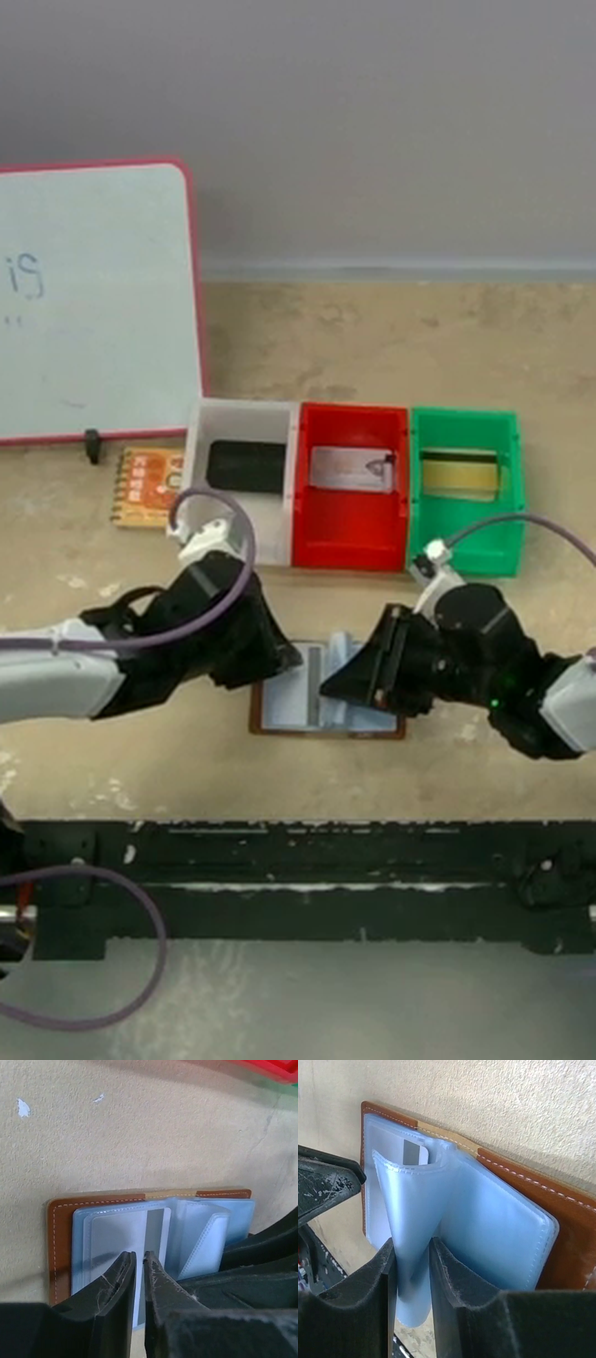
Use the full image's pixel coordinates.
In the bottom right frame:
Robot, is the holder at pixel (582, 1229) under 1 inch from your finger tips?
No.

